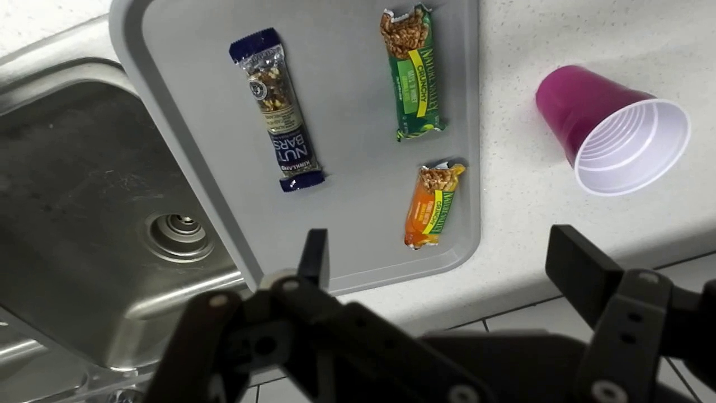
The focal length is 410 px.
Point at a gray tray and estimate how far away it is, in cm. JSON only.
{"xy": [175, 35], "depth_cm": 34.9}
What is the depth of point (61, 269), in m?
0.66
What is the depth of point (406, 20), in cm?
34.2
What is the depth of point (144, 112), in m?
0.53
